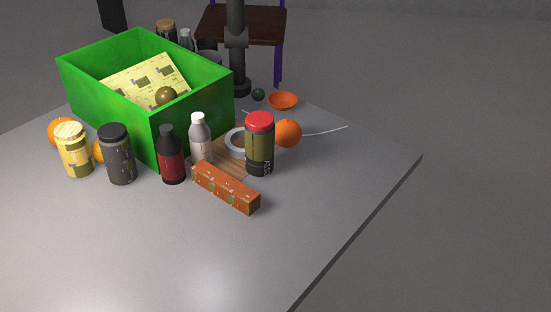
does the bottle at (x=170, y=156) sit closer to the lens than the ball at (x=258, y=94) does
yes
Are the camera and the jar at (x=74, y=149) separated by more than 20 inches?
yes
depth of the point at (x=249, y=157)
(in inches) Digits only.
41.2
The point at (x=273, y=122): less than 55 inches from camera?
yes
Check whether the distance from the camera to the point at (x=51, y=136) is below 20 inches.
no
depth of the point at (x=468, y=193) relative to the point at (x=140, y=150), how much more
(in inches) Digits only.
38.8
